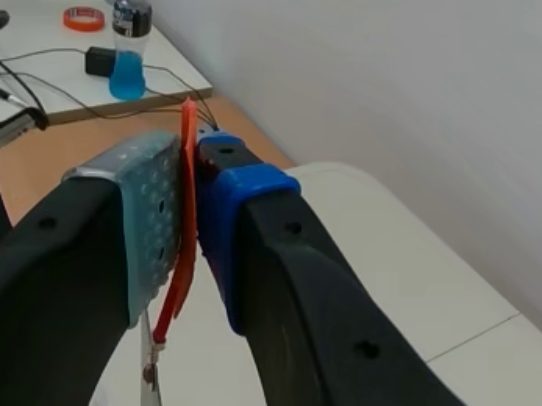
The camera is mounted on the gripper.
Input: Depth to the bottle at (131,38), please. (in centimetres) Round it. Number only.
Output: 107
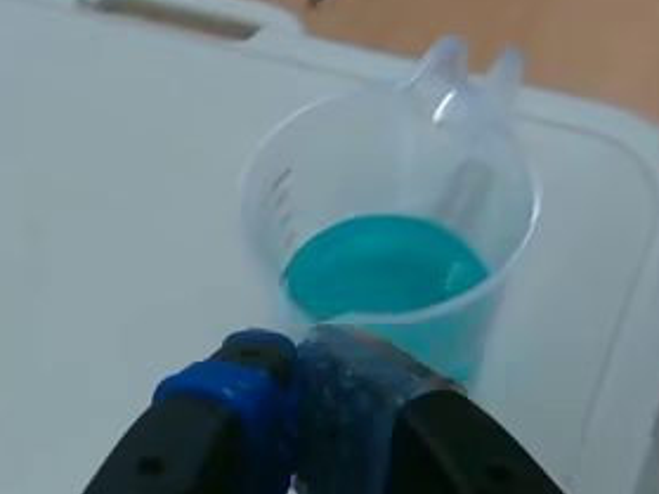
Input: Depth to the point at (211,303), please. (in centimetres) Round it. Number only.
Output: 39
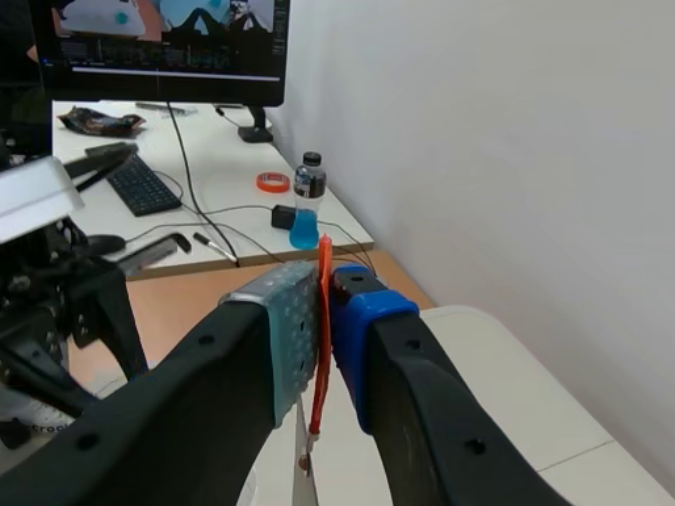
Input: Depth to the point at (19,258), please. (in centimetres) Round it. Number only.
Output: 28
